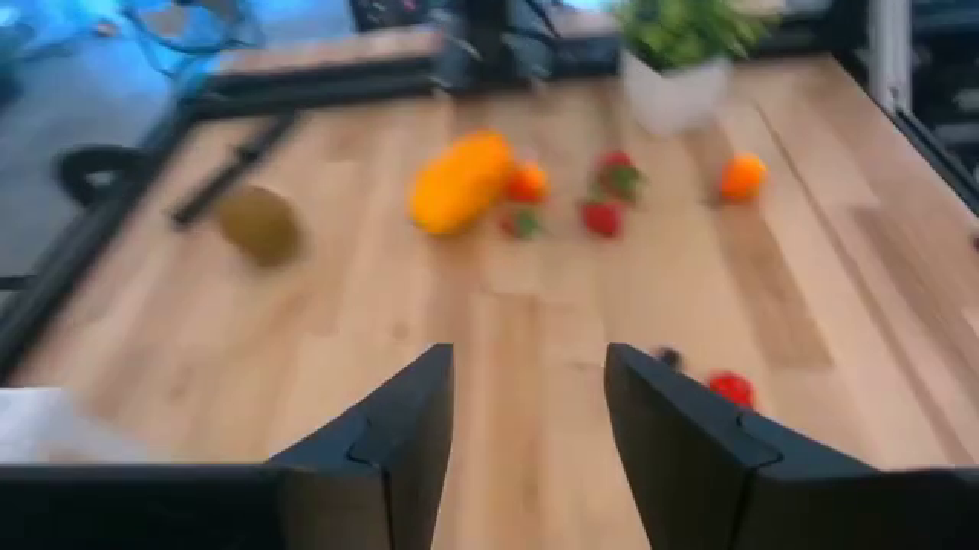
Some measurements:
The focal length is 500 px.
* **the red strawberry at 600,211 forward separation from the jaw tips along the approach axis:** 27.2 cm
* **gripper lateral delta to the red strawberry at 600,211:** right: 7.0 cm
